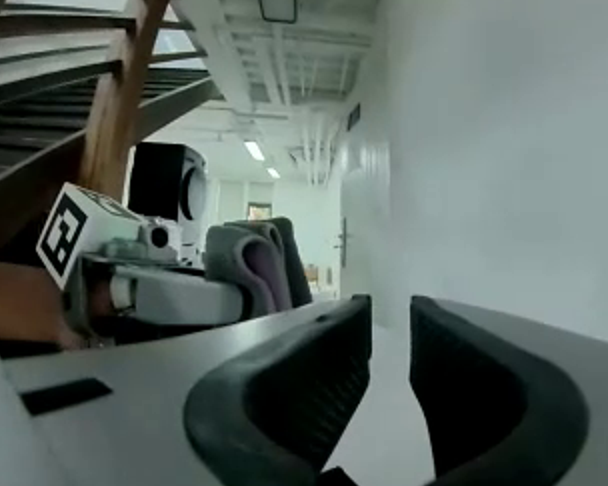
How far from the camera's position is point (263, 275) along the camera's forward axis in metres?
0.202

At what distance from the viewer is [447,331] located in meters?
0.093

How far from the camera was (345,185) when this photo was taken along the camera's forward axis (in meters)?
2.318

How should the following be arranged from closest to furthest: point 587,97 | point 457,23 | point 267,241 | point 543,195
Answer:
point 267,241 → point 587,97 → point 543,195 → point 457,23

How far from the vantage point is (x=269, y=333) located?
0.094 meters

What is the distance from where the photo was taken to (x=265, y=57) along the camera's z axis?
8.125ft

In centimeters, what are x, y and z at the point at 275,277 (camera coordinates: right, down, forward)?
(-1.8, 2.2, 20.3)

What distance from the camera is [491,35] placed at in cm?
42.6

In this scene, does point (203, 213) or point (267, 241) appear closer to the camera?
point (267, 241)

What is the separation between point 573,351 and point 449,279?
721 mm

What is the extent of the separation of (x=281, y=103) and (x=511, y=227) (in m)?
3.619

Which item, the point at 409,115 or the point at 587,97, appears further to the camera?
the point at 409,115

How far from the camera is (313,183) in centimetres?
610.8

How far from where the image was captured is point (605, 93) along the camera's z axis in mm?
212

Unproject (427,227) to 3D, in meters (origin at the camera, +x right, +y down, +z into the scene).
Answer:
(0.359, -0.035, 0.853)

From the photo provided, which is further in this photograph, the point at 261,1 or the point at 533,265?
the point at 261,1

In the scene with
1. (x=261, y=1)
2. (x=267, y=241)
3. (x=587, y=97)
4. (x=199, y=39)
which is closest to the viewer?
(x=267, y=241)

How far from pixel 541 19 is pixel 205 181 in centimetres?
357.0

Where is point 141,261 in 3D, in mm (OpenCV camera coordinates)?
(-141, 21, 268)

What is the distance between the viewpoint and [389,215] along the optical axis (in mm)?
1264

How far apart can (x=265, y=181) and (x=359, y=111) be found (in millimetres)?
4586

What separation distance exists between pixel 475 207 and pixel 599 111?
0.352 meters

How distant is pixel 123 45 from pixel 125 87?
25.6 centimetres
